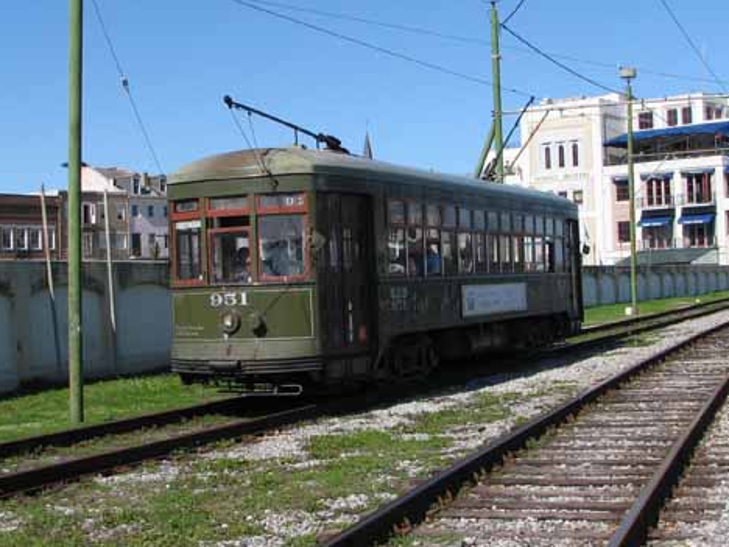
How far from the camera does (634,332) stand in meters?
28.2

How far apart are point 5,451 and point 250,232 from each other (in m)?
4.22

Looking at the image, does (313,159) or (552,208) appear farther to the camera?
(552,208)

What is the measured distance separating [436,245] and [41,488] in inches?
325

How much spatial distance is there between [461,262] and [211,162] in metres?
4.77

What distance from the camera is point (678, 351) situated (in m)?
21.4

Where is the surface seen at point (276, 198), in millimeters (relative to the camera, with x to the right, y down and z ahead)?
(-1070, -910, 13883)

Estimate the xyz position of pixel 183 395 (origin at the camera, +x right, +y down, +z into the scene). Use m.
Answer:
(-2.62, 1.75, 16.53)

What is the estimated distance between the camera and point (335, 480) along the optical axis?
939 cm

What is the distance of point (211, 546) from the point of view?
7.32 meters

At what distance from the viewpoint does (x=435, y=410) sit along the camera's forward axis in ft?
46.2

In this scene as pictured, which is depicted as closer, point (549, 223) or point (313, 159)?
point (313, 159)

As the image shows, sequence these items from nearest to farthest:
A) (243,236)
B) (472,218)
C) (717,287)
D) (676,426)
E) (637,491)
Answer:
(637,491), (676,426), (243,236), (472,218), (717,287)

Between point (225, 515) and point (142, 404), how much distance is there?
7685 mm

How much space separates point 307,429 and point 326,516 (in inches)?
190

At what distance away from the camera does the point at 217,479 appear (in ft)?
31.8

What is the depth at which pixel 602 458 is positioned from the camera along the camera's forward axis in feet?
33.4

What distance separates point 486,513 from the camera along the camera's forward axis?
8.02 meters

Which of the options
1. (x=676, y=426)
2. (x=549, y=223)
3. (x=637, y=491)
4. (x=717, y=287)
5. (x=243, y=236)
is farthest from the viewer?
(x=717, y=287)

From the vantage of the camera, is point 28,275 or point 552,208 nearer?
point 28,275

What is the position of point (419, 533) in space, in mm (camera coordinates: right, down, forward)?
(360, 1693, 7481)

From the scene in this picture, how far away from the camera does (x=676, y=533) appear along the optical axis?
24.2ft

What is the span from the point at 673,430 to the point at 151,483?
5.34 meters
